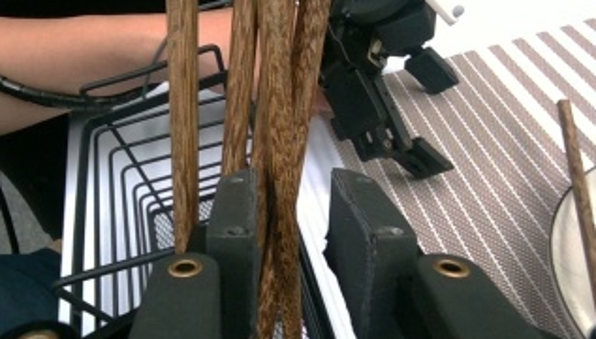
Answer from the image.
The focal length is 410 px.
Depth reading at the point at 414,68? [cm] Roughly is fine. Leave out the unit.

34

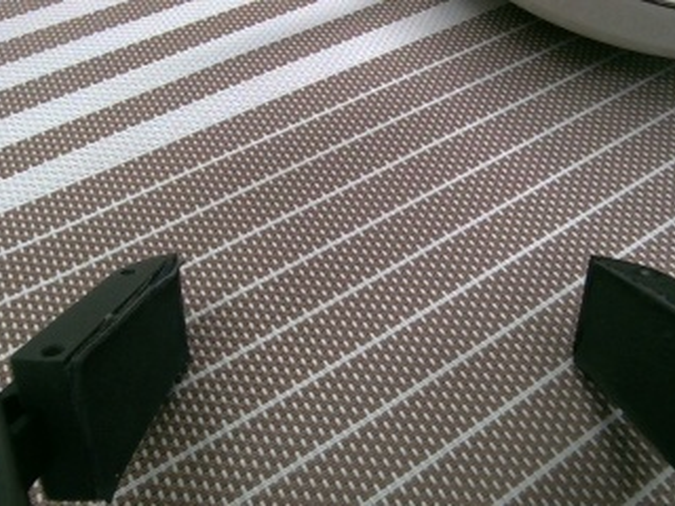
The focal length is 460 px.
Depth reading at the point at 420,251? [cm] Roughly is fine. Leave out the unit.

11

